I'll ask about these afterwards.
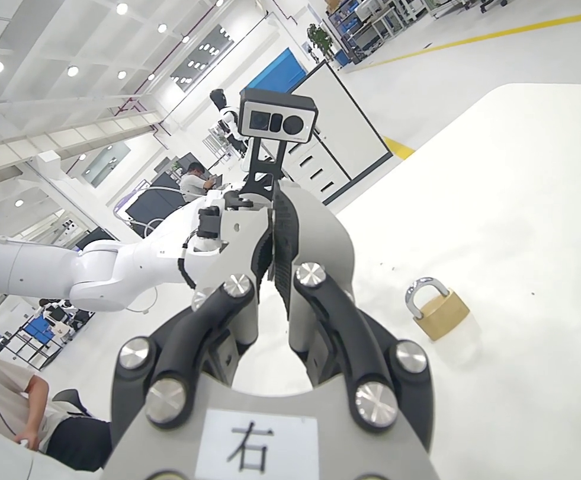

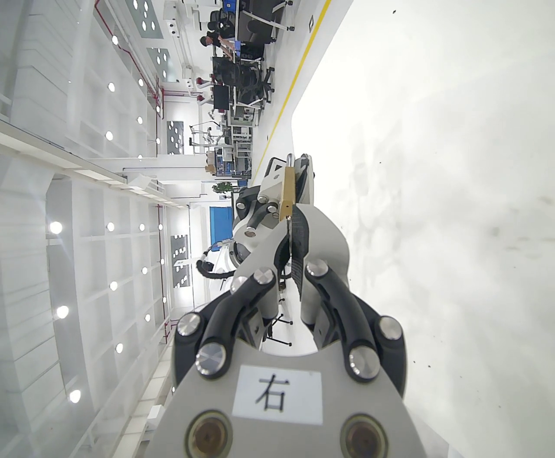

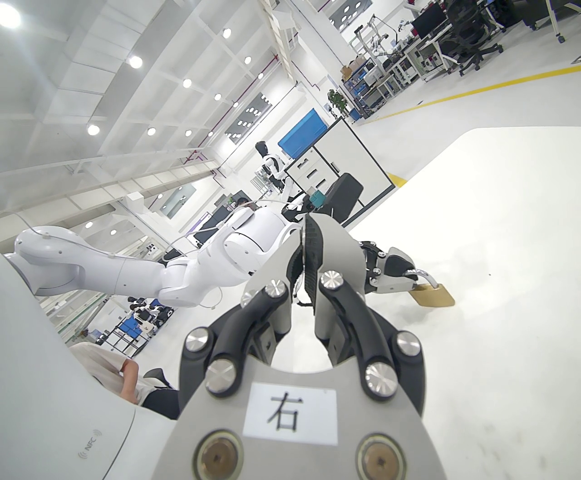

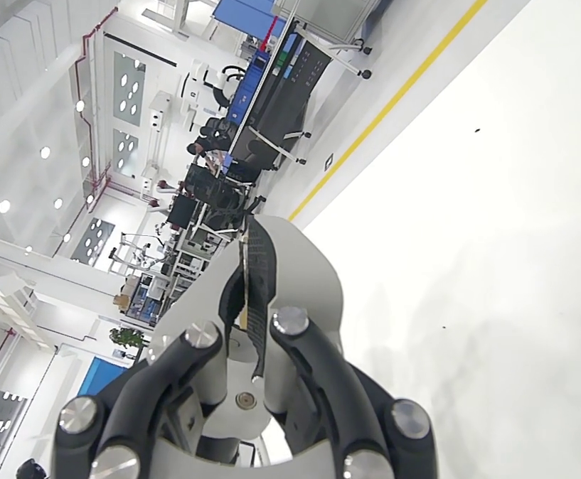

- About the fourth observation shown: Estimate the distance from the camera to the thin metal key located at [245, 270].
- I'd estimate 14.0 cm.
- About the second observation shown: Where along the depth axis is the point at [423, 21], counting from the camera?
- Depth: 20.9 cm.
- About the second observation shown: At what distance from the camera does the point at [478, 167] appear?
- 17.4 cm from the camera.
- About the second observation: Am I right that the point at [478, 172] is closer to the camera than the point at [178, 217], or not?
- Yes
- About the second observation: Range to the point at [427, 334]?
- Estimated at 23.5 cm.
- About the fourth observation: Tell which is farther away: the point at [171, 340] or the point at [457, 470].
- Looks like the point at [457, 470].
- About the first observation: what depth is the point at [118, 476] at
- Close to 5.7 cm.
